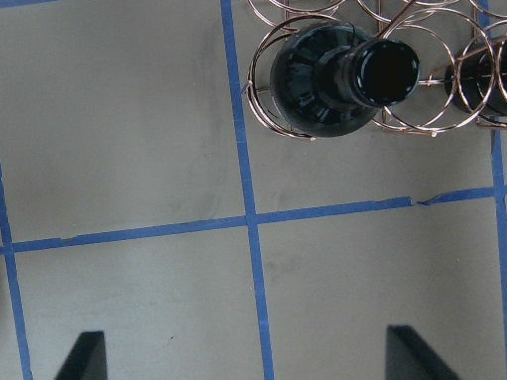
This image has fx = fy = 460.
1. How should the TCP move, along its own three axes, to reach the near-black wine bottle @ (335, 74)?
right 4.8 centimetres / up 9.8 centimetres / forward 6.7 centimetres
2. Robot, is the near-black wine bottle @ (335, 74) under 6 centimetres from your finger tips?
no
